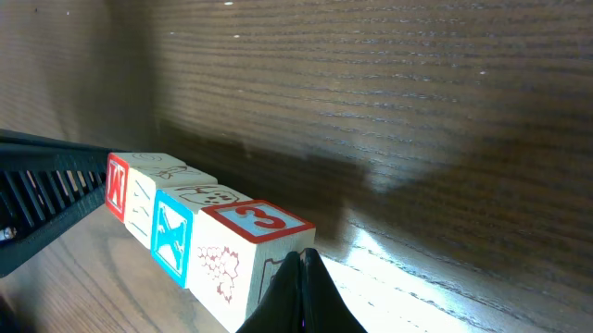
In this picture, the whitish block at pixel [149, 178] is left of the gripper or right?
left
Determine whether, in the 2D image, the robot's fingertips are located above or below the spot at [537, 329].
above
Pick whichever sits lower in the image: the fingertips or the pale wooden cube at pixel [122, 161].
the fingertips
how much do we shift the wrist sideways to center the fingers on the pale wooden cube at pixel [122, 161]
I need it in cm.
8.3 centimeters to the left
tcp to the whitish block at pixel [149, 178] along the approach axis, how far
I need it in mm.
41 millimeters
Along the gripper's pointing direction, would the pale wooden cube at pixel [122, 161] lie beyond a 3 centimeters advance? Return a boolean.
true
